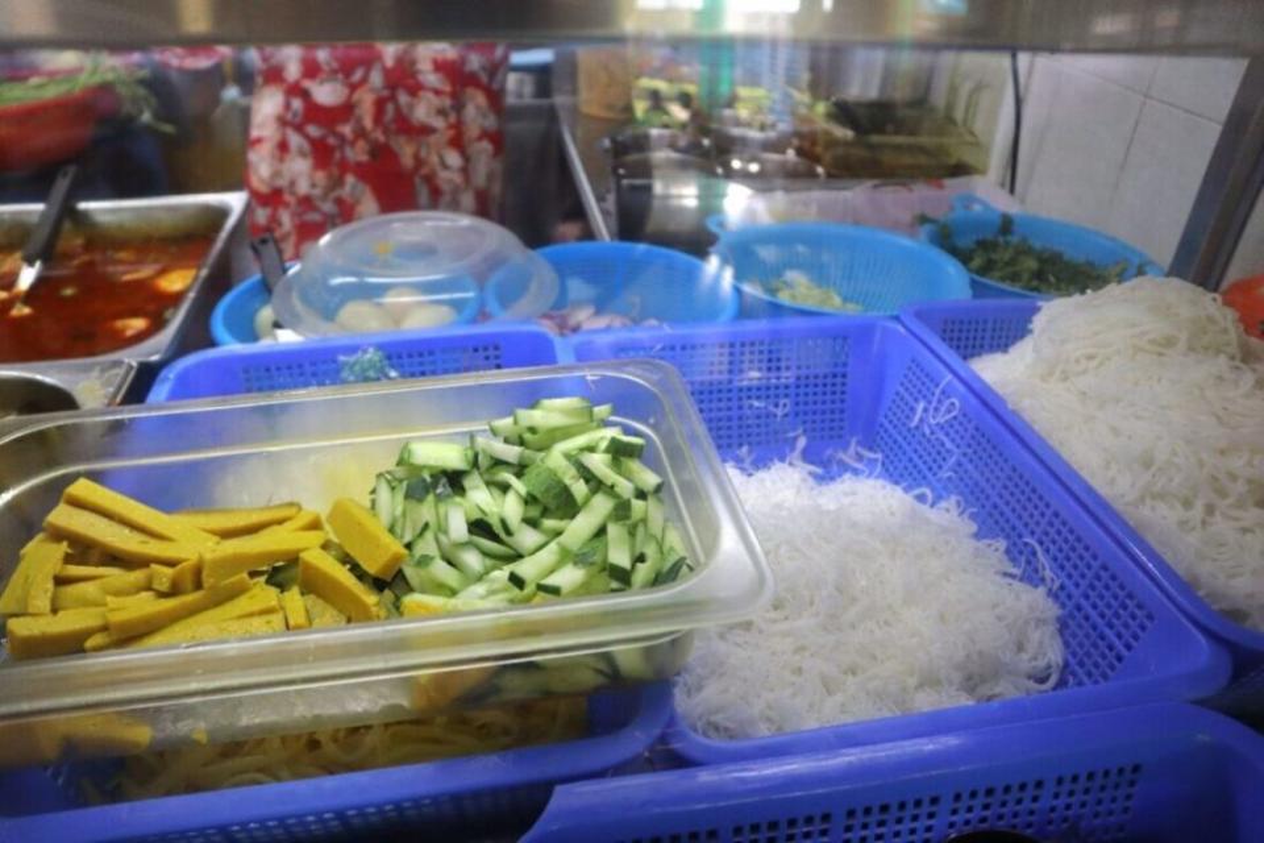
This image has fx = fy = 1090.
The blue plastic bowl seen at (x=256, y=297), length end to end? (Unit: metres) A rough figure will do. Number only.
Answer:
0.22
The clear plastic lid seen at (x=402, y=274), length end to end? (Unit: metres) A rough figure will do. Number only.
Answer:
0.23
